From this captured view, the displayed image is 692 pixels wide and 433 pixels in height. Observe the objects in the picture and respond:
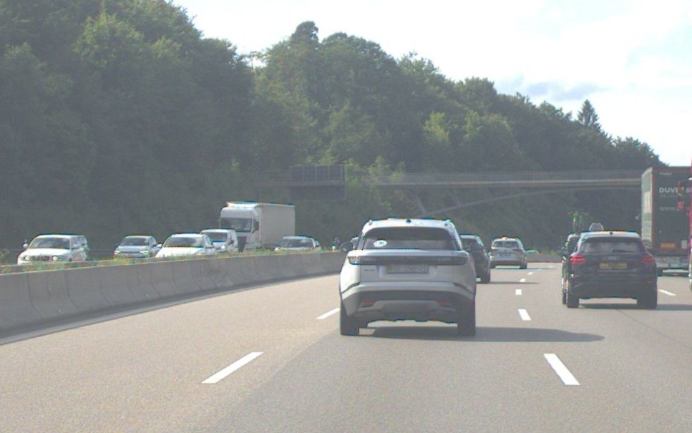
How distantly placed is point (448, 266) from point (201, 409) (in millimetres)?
12336

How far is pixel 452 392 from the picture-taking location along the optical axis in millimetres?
22474

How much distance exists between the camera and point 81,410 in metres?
20.1

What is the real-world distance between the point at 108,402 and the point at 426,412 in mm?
2900

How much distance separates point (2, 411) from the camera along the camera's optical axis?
2017cm

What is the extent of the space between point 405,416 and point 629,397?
9.73 feet

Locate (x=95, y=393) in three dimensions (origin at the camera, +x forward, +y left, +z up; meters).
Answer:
(22.17, 2.26, -1.59)

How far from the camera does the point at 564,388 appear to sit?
905 inches

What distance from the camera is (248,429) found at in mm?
18615

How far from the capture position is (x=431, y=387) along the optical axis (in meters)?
23.1

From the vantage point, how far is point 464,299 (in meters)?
32.4

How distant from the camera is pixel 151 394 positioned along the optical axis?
22.1m

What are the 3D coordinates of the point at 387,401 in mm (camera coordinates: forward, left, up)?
(21386, -362, -1600)

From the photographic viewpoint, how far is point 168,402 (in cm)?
2116

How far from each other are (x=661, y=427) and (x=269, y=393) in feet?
15.5

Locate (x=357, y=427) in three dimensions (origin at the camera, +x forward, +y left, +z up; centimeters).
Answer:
(1861, -8, -159)
